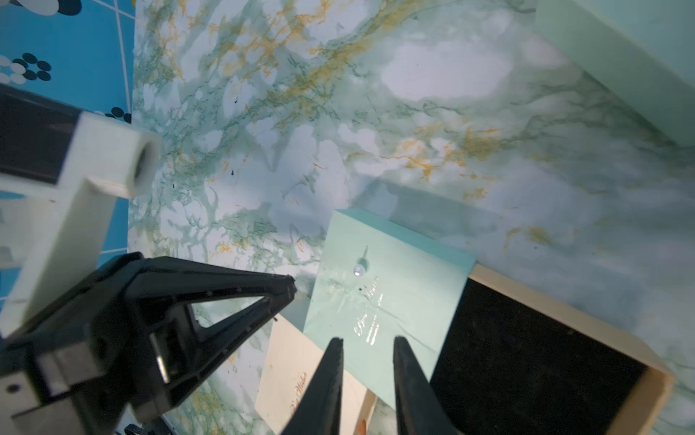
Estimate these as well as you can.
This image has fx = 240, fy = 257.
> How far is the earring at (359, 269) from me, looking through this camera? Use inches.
6.1 inches.
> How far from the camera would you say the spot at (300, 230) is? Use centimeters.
23.1 centimeters.
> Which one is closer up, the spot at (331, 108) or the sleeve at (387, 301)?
The sleeve at (387, 301).
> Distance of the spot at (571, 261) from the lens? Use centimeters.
13.1 centimeters.
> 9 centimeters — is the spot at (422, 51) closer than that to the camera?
No.
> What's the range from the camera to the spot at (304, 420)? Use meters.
0.058 meters.
